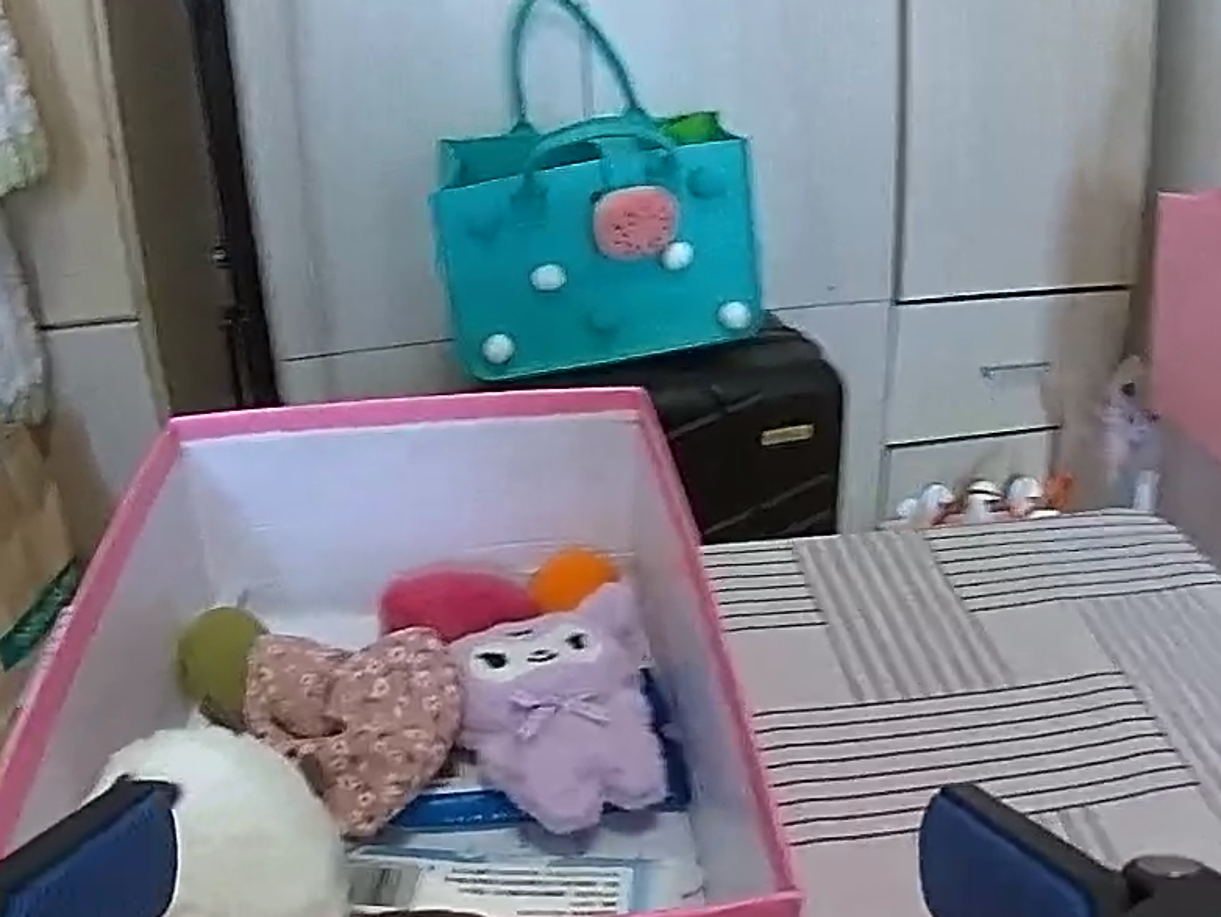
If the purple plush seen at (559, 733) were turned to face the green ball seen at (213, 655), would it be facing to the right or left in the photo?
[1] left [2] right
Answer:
[1] left
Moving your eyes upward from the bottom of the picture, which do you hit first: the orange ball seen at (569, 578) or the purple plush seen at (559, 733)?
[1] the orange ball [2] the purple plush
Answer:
[2] the purple plush
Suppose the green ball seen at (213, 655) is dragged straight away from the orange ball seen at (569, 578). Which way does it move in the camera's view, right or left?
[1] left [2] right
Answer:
[1] left
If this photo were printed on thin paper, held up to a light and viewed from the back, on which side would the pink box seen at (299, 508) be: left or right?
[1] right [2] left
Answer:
[1] right
